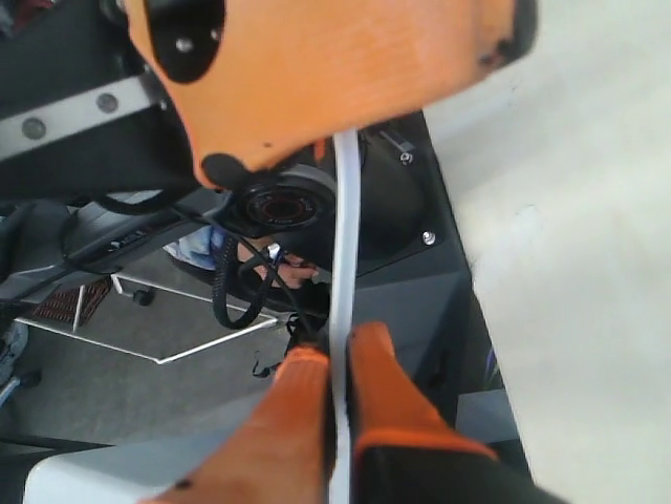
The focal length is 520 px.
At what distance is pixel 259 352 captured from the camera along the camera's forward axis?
7.344 ft

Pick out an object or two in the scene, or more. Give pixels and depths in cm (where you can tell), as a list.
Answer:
- thin flexible stick [345,242]
- black stand [419,242]: 39.2 cm

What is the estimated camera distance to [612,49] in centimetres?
38.5

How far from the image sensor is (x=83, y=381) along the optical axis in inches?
117.46

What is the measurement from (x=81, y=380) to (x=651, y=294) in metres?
3.266

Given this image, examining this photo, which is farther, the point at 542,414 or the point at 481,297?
the point at 481,297

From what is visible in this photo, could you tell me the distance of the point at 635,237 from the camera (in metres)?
0.320

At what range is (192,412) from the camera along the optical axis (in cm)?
233.9

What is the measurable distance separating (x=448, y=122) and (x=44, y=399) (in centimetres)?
345.9

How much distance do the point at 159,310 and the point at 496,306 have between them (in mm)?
2751

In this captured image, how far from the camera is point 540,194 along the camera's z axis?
0.372 metres

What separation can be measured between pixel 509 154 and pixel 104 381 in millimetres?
2967

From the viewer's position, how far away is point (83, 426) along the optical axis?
9.174 feet

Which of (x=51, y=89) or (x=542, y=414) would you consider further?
(x=542, y=414)

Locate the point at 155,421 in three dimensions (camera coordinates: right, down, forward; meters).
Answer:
(-0.844, 0.902, 2.465)

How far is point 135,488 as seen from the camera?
1.717 feet

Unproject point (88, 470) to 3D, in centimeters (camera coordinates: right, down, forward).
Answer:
(-25.0, 24.4, 53.1)
